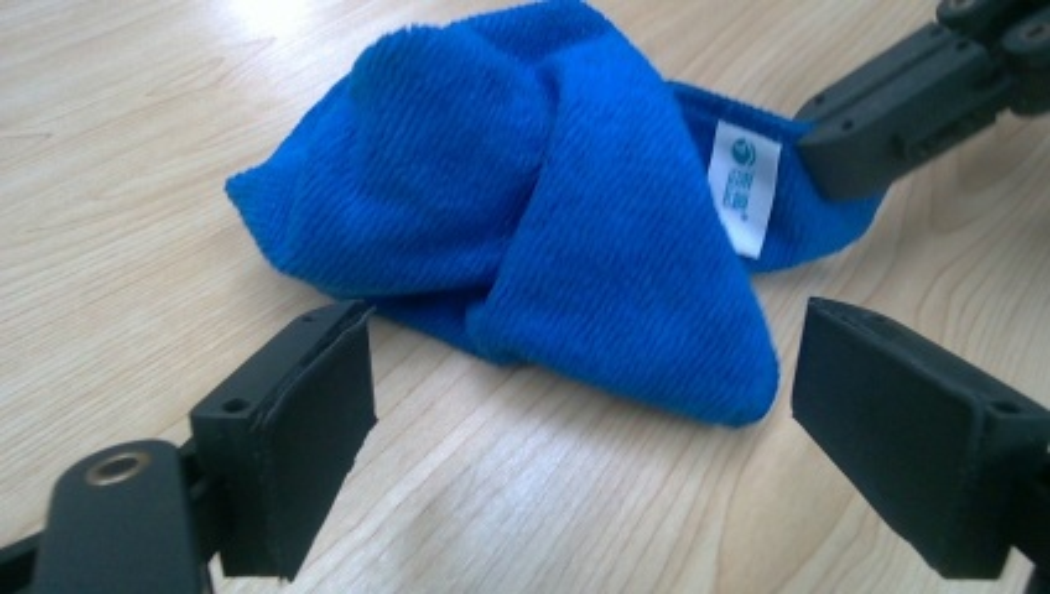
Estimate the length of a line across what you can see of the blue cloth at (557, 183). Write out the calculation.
True size ≈ 9.4 cm
Endpoints: (468, 351), (631, 48)
Size in pixels = √((631 − 468)² + (351 − 48)²) = 344 px
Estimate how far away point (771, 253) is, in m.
0.152
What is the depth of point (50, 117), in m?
0.218
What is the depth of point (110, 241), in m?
0.179
